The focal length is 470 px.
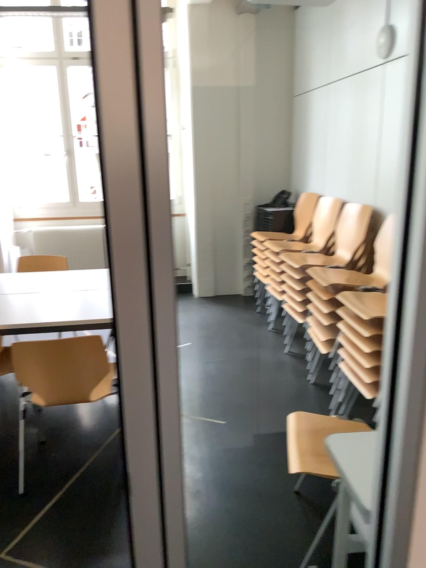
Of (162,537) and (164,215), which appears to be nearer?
(164,215)

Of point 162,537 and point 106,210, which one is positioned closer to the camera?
point 106,210

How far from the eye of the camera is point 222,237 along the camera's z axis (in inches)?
94.3

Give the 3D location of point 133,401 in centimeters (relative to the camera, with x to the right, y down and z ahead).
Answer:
(-13, 20, 77)

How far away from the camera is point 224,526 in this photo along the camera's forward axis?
210 centimetres

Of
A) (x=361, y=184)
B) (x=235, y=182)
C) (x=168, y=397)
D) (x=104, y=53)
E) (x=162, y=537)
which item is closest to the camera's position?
(x=104, y=53)

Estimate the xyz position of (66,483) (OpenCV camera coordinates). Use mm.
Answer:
(-725, 1026, 2352)

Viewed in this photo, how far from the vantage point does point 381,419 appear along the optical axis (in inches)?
35.6

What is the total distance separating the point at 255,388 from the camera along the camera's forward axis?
278 centimetres

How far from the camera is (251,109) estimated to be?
2227 mm

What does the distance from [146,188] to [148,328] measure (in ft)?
0.71

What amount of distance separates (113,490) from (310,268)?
152 cm

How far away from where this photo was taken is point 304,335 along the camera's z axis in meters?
2.59

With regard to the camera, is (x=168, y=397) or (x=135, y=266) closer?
(x=135, y=266)

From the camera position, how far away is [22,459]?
2514 mm

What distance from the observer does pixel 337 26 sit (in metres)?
3.48

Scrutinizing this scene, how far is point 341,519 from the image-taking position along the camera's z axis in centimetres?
202

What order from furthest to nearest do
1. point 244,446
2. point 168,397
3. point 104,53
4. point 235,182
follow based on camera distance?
1. point 244,446
2. point 235,182
3. point 168,397
4. point 104,53

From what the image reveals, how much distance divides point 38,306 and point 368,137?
2.38 meters

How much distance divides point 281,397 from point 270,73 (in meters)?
1.80

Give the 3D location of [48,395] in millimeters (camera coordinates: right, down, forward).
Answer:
(-787, 565, 2275)

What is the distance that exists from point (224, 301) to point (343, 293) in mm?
622

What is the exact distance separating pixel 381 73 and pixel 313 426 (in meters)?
2.25
